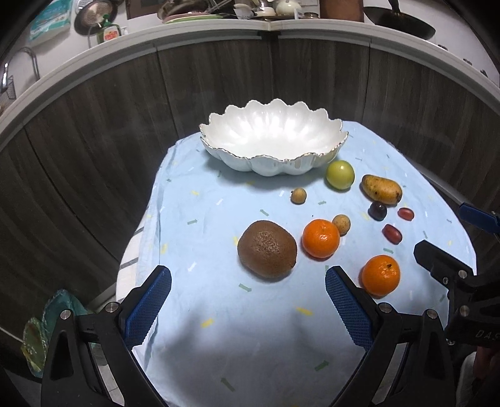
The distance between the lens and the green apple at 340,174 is 26.5 cm.
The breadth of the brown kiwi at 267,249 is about 6.0 cm.
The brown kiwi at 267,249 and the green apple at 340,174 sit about 17.7 cm from each other.
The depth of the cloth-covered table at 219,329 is 16.4 cm.
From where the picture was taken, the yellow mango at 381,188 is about 24.2 cm away.
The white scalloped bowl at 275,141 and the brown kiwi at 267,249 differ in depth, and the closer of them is the brown kiwi.
